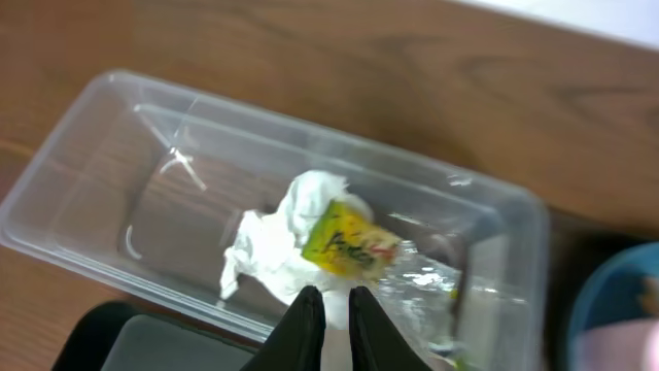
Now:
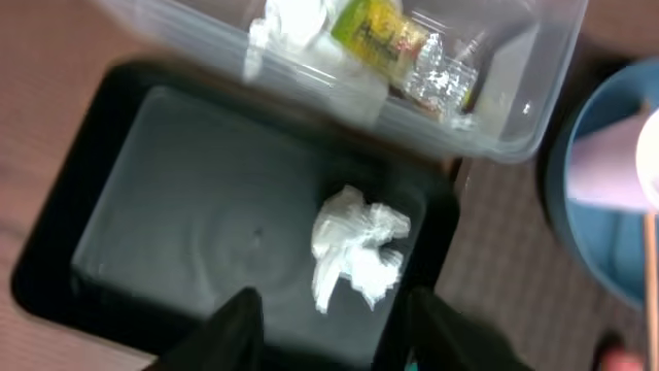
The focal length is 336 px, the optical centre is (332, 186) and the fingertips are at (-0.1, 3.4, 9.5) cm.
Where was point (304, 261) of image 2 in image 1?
out of view
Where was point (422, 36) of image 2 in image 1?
[395, 242]
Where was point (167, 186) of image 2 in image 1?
out of view
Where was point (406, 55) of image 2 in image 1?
[381, 260]
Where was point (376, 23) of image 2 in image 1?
[348, 234]
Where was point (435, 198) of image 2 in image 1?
out of view
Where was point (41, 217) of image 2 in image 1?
out of view
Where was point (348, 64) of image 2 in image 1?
[321, 280]
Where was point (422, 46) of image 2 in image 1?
[396, 252]
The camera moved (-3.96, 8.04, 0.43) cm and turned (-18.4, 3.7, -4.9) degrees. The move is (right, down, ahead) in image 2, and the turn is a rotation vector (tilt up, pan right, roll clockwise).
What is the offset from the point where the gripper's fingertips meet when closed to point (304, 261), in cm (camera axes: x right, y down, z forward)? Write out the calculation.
Match in image 1: out of view, so can't triangulate
Depth ≈ 27.1 cm
Right of the camera = (x − centre x) × depth / focal length = (304 − 332) × 27.1 / 336 = -2.3 cm
Down from the camera = (y − centre y) × depth / focal length = (261 − 186) × 27.1 / 336 = 6.0 cm
From the fingertips = (right, down, depth) − fingertips = (-2.3, 6.0, 27.1) − (-0.1, 3.4, 9.5) = (-2.2, 2.6, 17.6) cm
Would closing now pinch that exact spot? no
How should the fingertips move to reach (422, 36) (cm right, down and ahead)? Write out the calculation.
Match in image 1: (395, 242)
Lens distortion: small
Corrected for the turn = (395, 242) rotated by (18.4, -3.7, 4.9) degrees = (372, 137)
Parallax in y = 137 − 36 = 101 px
Pixels from centre = 137 − 186 = -49 px
Depth = (focal length × move down − pixels from centre × move ahead) / parallax = (336 × 8.04 − (-49) × 0.43) / 101 = (2701.44 − (-21.07)) / 101 = 2722.51 / 101 = 27.0 cm
Right of the camera = (x − centre x) × depth / focal length = (422 − 332) × 27.0 / 336 = 7.2 cm
Down from the camera = (y − centre y) × depth / focal length = (36 − 186) × 27.0 / 336 = -12.1 cm
From the fingertips = (right, down, depth) − fingertips = (7.2, -12.1, 27.0) − (-0.1, 3.4, 9.5) = (7.3, -15.5, 17.5) cm
Would closing now pinch that exact spot? no
